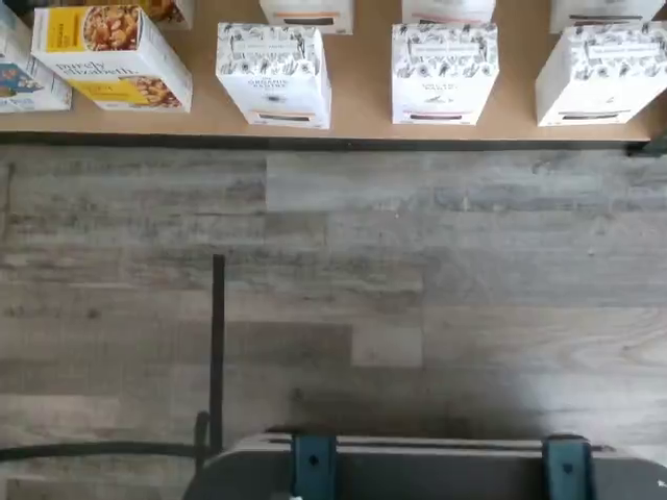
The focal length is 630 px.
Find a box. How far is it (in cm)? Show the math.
Position in the image: (112, 54)
Endpoints: (39, 58), (177, 58)
Span in the image = 177 - 39 = 138 px
True span ≈ 17.0 cm
Distance from the camera = focal length × true span / span in the image = 630 × 17.0 / 138 = 77.6 cm
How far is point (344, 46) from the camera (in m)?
0.923
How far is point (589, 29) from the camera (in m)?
0.707
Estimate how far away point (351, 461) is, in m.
0.600
